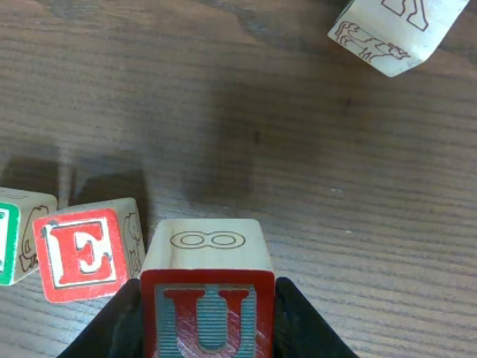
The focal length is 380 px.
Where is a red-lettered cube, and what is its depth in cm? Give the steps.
Pixel: (89, 240)
Edge pixels: (39, 259), (143, 242)
Size in pixels = √((143 - 39)² + (259 - 242)²) = 105 px
Real size ≈ 3.8 cm
Depth = focal length · real size / size in pixels = 380 · 3.8 / 105 = 13.8 cm
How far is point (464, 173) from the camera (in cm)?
14.7
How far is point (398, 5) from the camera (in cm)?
11.7
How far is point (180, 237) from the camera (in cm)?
9.9
